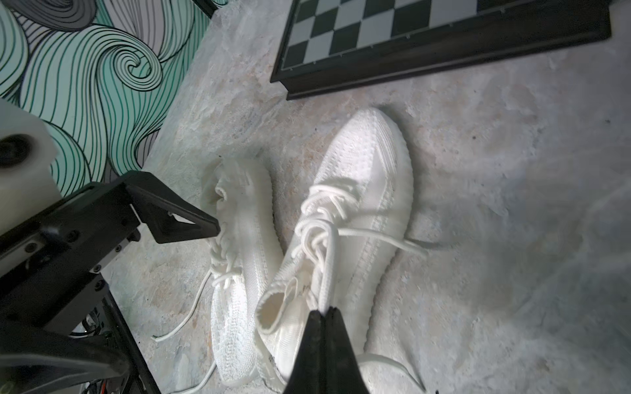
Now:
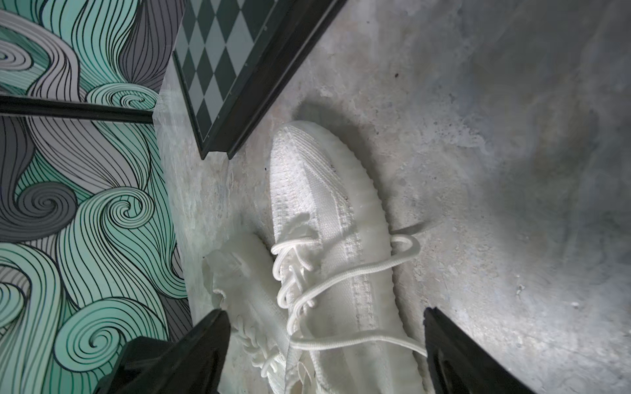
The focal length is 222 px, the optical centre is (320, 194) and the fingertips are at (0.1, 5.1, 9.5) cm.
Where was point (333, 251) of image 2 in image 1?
[363, 218]
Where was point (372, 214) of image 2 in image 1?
[403, 213]
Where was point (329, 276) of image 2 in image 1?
[357, 229]
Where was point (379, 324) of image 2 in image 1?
[364, 289]
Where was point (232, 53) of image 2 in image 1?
[363, 30]
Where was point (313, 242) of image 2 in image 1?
[354, 201]
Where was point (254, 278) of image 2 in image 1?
[254, 202]
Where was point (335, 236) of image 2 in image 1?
[371, 209]
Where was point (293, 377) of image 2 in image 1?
[278, 287]
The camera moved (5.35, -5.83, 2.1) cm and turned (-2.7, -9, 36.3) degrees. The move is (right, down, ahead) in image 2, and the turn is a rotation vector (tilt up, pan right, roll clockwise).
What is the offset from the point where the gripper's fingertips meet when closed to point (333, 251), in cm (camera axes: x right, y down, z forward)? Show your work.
Match in image 1: (363, 218)
Lens distortion: small
With the camera's turn undone = (363, 218) rotated by (2.7, 9, -36.3) degrees = (401, 167)
Disparity in y = 167 - 251 = -84 px
Pixels from centre = 167 - 194 = -27 px
Depth = (focal length * move down - pixels from centre * move ahead) / disparity = (222 * (-5.83) - (-27) * 2.1) / (-84) = (-1294.26 - (-56.7)) / (-84) = -1237.56 / (-84) = 14.7 cm
Right of the camera: about 0.8 cm
Down from the camera: about 3.5 cm
Offset = (right, down, depth) - fingertips = (0.8, 3.5, 14.7) - (0.1, 5.1, 9.5) = (0.7, -1.6, 5.2) cm
Is that point where the fingertips would close? no
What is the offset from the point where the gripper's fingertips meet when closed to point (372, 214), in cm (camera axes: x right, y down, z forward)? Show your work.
Match in image 1: (403, 213)
Lens distortion: small
With the camera's turn undone = (403, 213) rotated by (2.7, 9, -36.3) degrees = (435, 136)
Disparity in y = 136 - 214 = -78 px
Pixels from centre = 136 - 194 = -58 px
Depth = (focal length * move down - pixels from centre * move ahead) / disparity = (222 * (-5.83) - (-58) * 2.1) / (-78) = (-1294.26 - (-121.8)) / (-78) = -1172.46 / (-78) = 15.0 cm
Right of the camera = (x - centre x) * depth / focal length = (372 - 320) * 15.0 / 222 = 3.5 cm
Down from the camera = (y - centre y) * depth / focal length = (214 - 194) * 15.0 / 222 = 1.4 cm
Offset = (right, down, depth) - fingertips = (3.5, 1.4, 15.0) - (0.1, 5.1, 9.5) = (3.4, -3.7, 5.5) cm
Is that point where the fingertips would close? no
